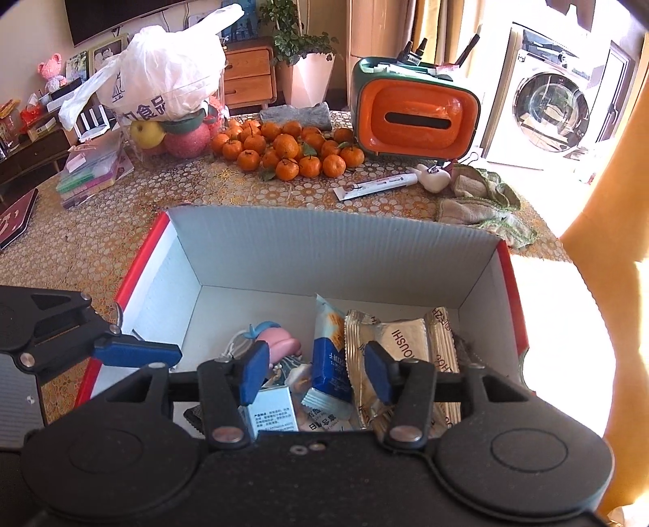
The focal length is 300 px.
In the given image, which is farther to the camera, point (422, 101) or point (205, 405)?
point (422, 101)

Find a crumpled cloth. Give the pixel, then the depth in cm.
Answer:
(483, 203), 32.7 cm

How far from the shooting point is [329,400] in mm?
208

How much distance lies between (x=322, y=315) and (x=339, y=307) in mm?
52

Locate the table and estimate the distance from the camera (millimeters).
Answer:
[122, 227], 379 millimeters

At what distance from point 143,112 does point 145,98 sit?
0.031 meters

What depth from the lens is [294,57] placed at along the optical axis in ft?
3.898

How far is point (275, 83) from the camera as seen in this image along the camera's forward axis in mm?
1343

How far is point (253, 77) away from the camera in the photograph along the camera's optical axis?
1281 mm

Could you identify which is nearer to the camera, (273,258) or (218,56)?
(273,258)

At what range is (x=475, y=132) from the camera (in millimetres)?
378

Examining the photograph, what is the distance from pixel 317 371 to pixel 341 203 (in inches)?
9.54

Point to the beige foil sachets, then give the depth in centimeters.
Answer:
[406, 337], 20.5 centimeters

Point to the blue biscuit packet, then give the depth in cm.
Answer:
(331, 357), 22.4 cm

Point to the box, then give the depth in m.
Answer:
(333, 243), 0.240 m

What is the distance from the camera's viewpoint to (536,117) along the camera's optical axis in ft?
3.750

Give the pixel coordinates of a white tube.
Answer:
[375,185]

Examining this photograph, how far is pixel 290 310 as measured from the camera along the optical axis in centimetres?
29.2

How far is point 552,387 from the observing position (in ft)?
0.755

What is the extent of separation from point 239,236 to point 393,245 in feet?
0.411

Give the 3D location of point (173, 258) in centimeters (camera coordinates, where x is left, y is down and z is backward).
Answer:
(12.7, -1.7, -24.5)

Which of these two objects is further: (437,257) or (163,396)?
(437,257)

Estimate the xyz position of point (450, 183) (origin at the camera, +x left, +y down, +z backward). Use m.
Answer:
(-0.192, -0.137, -0.397)
